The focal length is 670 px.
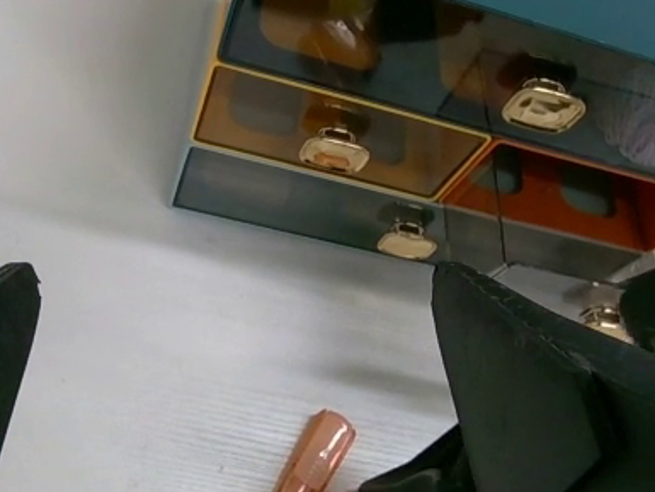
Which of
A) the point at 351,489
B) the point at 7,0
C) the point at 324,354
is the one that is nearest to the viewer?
the point at 351,489

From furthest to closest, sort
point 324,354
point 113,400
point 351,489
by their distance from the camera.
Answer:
point 324,354 > point 351,489 > point 113,400

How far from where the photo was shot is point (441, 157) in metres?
0.398

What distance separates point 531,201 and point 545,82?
141 millimetres

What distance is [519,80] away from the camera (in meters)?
0.341

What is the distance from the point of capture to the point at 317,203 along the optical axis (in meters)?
0.446

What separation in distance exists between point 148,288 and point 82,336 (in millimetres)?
53

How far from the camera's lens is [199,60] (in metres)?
0.538

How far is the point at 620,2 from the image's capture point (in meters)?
0.346

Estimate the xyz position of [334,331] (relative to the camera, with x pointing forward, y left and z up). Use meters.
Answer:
(0.467, -0.004, -0.058)

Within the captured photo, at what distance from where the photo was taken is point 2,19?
487 millimetres

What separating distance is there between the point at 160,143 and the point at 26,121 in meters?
0.098

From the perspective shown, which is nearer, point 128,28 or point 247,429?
point 247,429

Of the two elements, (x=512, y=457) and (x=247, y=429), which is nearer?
(x=512, y=457)

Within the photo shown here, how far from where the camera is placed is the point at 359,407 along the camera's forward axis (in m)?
0.448

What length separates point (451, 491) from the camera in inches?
10.86

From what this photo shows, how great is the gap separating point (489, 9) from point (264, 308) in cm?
24.2

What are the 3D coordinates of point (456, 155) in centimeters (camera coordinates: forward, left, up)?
(39.5, -7.4, 5.3)

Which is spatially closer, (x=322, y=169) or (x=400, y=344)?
(x=322, y=169)

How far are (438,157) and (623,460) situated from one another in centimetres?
32.9

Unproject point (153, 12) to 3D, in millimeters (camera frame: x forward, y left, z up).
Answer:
(545, 148, 199)

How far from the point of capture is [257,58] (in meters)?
0.334

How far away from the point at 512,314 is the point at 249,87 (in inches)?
10.55
